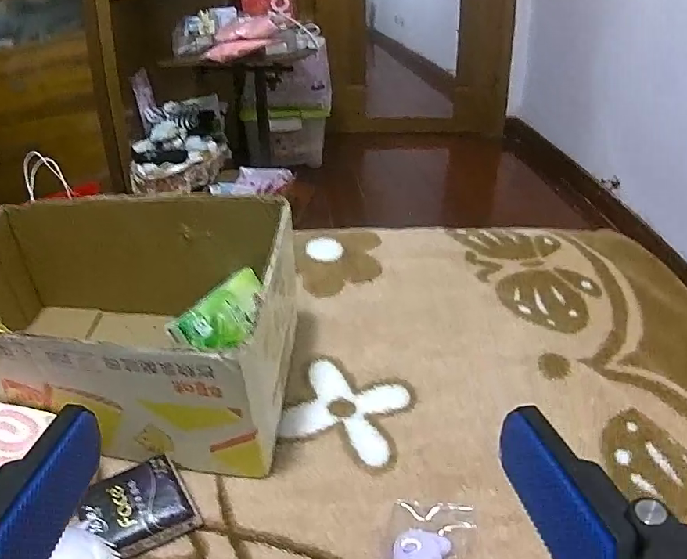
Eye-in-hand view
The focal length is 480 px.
which farther the surface at (390, 234) or the surface at (365, 380) ... the surface at (390, 234)
the surface at (239, 264) vs the surface at (336, 207) farther ... the surface at (336, 207)
the surface at (80, 363)/the surface at (370, 358) farther from lens ... the surface at (370, 358)
